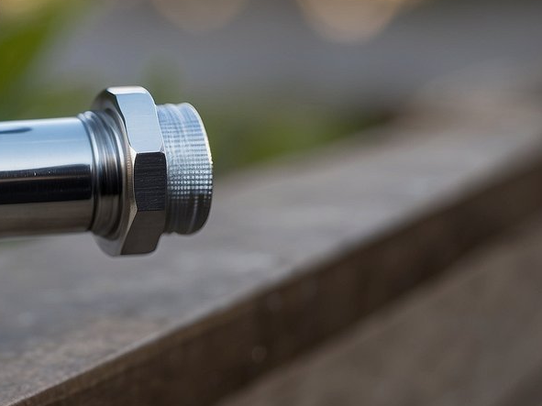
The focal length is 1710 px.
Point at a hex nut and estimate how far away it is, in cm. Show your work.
Position in the image: (138, 170)
Edges: (131, 87), (142, 252)
Apparent size = sqrt((142 - 131)^2 + (252 - 87)^2) = 165 px
Actual size ≈ 3.1 cm
Distance = focal length * actual size / apparent size = 1710 * 3.1 / 165 = 32.1 cm
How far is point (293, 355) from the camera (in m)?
0.407
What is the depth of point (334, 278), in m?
0.421
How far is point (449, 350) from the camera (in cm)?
49.7
